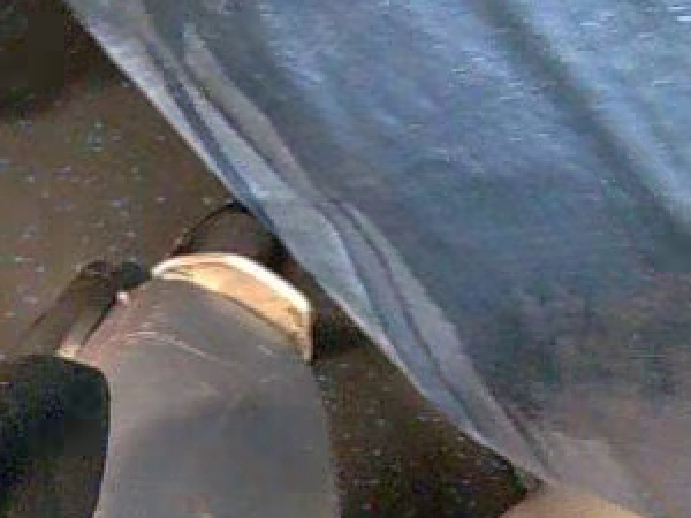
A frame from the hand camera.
As far as I can tell, point <641, 102> is 10.5 centimetres from the camera.
From where the picture was taken, the blue sheet at <586, 31> is about 10.3 centimetres away.
Measured in 3D, the distance from point <595, 436> to the blue sheet at <586, 31> is 11.1 centimetres.
